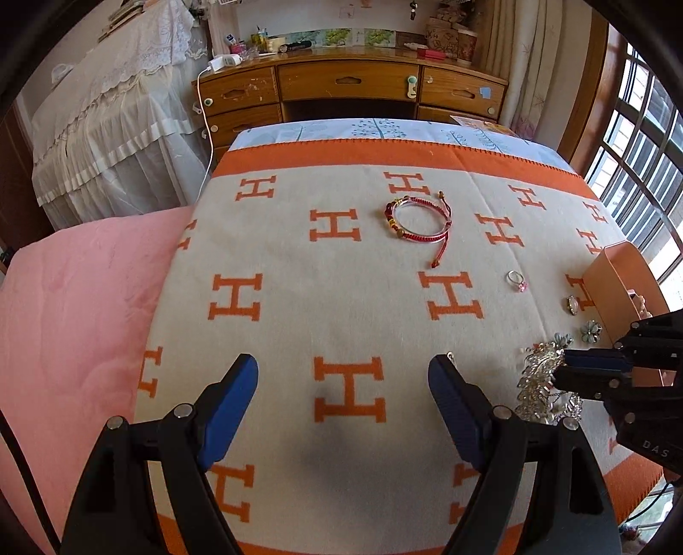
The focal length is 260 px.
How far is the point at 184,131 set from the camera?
0.804 metres

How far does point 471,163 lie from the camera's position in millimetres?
305

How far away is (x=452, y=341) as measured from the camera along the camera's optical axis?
176 mm

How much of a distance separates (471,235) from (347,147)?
0.206 metres

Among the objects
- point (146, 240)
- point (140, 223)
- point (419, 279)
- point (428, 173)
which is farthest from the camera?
point (140, 223)

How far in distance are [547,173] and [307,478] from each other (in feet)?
1.703

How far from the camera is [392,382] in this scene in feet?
0.534

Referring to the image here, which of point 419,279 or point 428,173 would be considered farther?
point 428,173

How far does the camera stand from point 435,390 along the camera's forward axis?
10.4 cm

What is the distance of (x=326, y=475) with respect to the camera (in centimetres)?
13.2

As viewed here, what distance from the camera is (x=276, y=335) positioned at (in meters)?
0.184

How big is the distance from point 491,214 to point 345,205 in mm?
162

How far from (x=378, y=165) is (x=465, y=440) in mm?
304

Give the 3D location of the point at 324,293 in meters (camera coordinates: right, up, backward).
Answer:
(-0.012, -0.003, -0.201)

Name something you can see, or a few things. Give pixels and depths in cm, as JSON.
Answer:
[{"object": "blanket", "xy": [299, 265], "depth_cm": 21.7}]

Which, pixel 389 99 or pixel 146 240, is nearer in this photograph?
pixel 146 240

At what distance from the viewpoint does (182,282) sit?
212mm

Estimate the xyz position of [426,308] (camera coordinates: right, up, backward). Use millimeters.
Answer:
(65, -14, -191)
